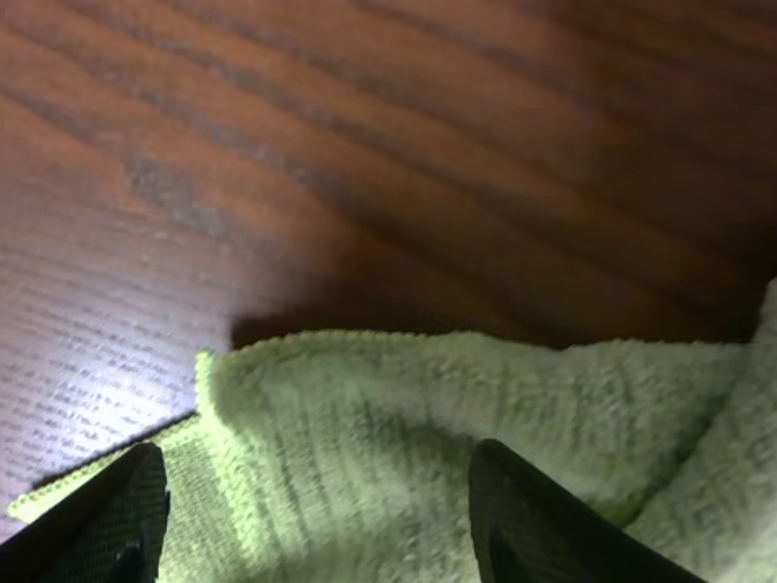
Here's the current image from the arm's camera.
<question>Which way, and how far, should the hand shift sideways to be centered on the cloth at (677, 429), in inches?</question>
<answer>Measured left/right from the fingertips, the cloth at (677, 429) sits 3.2 inches to the right.</answer>
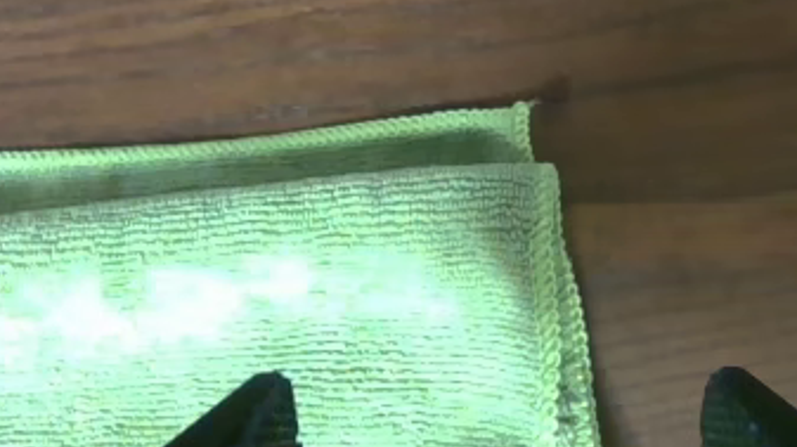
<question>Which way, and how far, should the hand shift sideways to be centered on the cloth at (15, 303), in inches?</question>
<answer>Measured left/right from the fingertips, the cloth at (15, 303) sits 4.2 inches to the left.</answer>
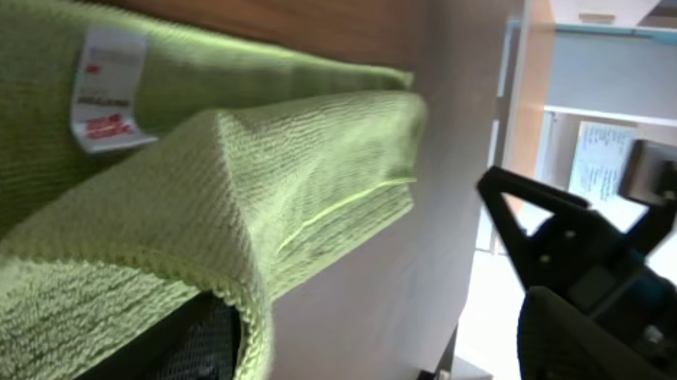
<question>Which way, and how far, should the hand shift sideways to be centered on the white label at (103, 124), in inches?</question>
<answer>Measured left/right from the fingertips, the white label at (103, 124) sits 3.2 inches to the left.</answer>
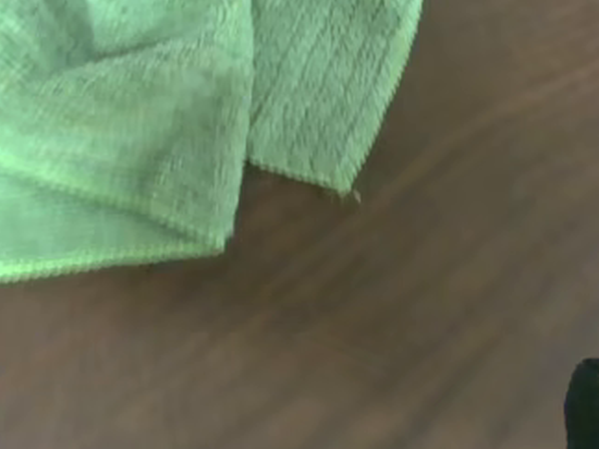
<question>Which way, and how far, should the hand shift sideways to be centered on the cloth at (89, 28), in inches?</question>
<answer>Measured left/right from the fingertips, the cloth at (89, 28) sits 2.2 inches to the left.</answer>
